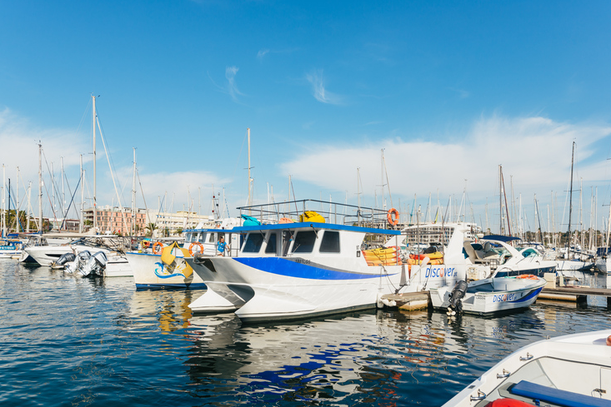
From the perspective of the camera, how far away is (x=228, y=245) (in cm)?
2208

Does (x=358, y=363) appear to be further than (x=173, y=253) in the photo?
No

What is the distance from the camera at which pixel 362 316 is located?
14844mm

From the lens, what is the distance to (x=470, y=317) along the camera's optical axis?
15.2 meters

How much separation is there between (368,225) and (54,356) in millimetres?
13489

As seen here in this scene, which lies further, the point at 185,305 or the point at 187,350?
the point at 185,305

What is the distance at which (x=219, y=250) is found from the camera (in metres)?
23.4

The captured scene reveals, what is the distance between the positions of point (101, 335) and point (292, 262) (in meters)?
6.48

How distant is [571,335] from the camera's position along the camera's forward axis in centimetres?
627

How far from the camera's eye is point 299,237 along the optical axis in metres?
14.7

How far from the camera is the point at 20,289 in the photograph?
21240mm

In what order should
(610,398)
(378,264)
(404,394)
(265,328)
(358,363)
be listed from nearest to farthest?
1. (610,398)
2. (404,394)
3. (358,363)
4. (265,328)
5. (378,264)

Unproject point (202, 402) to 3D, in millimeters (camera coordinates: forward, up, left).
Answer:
(6862, -3740, 1935)

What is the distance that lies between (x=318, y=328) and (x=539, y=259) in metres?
21.2

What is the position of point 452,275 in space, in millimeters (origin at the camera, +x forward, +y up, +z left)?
(19702, -3915, -7888)

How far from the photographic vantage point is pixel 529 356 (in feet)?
17.6

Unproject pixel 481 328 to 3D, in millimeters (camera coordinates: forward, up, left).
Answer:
(13215, -4520, -6344)

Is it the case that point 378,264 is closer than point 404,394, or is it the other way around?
point 404,394

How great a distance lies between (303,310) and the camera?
1372cm

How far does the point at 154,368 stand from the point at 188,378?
1.14m

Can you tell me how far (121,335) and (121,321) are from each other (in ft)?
7.54

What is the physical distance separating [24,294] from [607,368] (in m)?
24.0

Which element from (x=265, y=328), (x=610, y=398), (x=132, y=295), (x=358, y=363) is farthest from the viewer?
(x=132, y=295)
